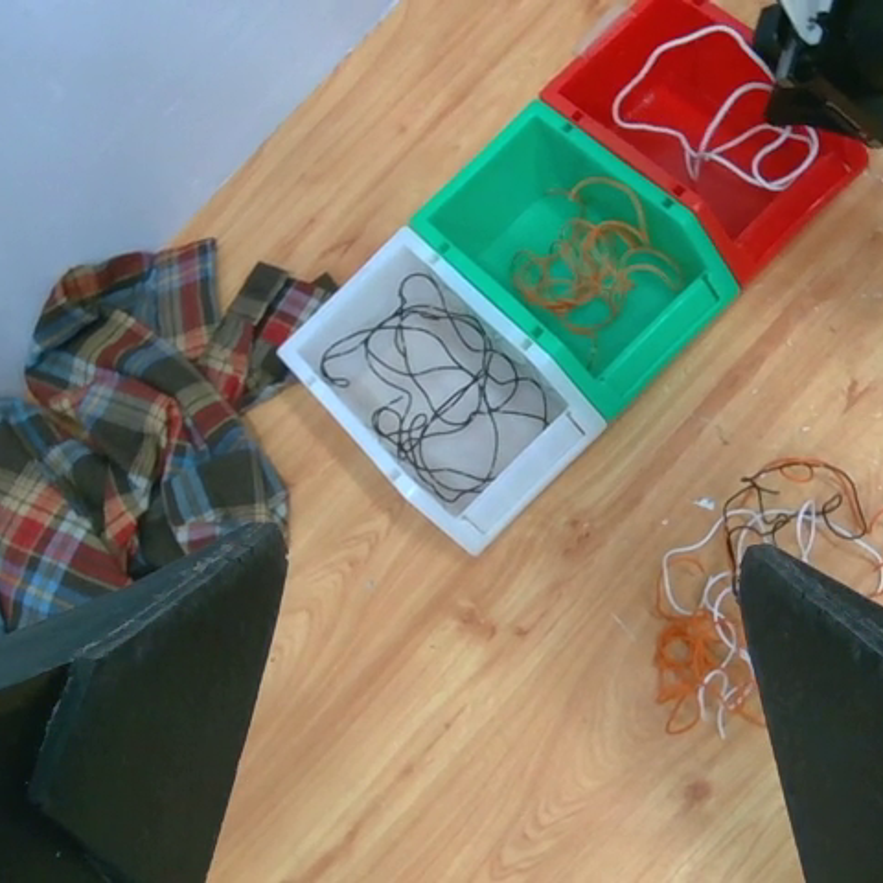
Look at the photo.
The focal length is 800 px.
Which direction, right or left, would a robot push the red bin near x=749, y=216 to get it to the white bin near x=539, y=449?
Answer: left
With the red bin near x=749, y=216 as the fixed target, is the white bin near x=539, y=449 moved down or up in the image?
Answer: up
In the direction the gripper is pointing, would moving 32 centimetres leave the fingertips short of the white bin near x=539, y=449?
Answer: no
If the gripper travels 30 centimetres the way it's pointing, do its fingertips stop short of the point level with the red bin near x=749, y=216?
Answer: yes
